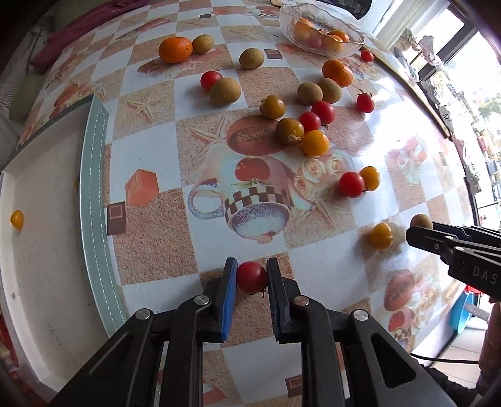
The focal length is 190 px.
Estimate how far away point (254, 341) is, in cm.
12.2
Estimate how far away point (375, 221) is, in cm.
15.1
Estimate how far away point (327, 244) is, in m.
0.142
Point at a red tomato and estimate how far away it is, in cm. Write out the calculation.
Position in the image: (251, 277)
Edges: (248, 294), (256, 261)
Apparent size = √((256 - 248)² + (294 - 261)²) = 34 px
Physical size ≈ 2.1 cm
Depth = focal length × physical size / apparent size = 190 × 2.1 / 34 = 11.7 cm
